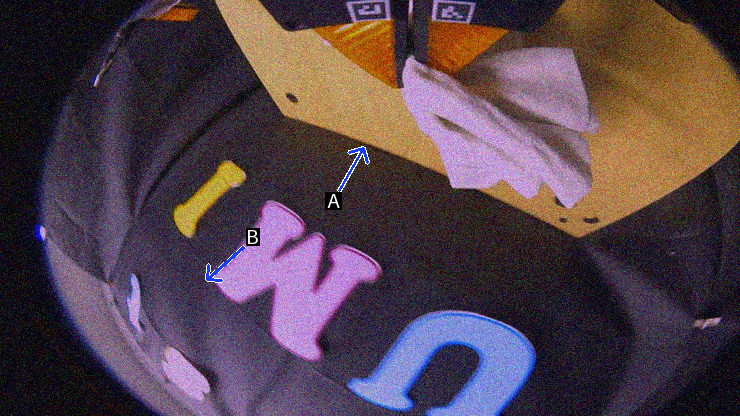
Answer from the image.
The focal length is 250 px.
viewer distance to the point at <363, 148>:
719 mm.
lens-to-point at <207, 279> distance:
519 mm.
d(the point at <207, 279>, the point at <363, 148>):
621 mm.
